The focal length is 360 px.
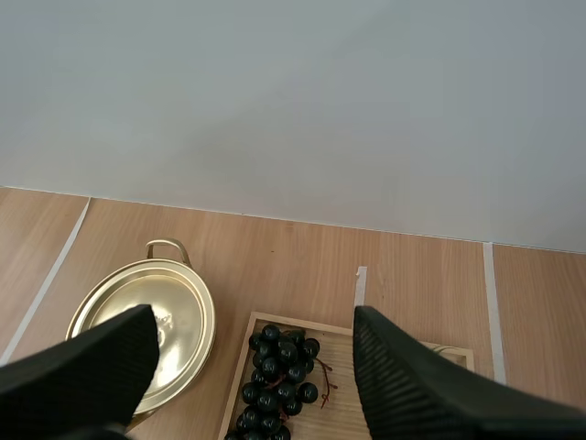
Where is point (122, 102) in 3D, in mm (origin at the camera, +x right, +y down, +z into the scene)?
(-184, -129, 374)

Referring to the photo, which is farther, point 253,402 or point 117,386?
point 253,402

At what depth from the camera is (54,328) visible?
1.573ft

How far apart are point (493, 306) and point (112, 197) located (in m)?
0.587

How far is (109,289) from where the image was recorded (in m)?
0.424

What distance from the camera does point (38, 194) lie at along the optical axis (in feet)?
1.989

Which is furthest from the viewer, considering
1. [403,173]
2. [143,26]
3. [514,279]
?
[514,279]

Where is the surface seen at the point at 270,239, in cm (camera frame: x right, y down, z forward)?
(-3.6, 2.3, 52.0)

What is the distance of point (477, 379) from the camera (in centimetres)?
6.9

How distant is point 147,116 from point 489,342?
18.59 inches

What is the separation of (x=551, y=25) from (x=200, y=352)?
0.403 meters

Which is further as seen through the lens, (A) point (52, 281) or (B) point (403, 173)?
(A) point (52, 281)

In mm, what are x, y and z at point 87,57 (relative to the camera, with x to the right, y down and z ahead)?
(-194, -156, 328)

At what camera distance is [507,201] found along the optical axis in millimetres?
399

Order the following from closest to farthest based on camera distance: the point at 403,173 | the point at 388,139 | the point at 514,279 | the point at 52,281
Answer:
the point at 388,139 < the point at 403,173 < the point at 514,279 < the point at 52,281

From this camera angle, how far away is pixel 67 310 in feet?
1.612

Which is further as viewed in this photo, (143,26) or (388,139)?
(388,139)

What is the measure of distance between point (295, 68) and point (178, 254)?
333 millimetres

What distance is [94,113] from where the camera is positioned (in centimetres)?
40.0

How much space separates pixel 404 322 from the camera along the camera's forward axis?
0.442 metres

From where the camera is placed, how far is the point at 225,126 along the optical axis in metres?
0.379

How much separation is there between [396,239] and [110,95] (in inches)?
15.49

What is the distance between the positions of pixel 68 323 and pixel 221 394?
0.791ft
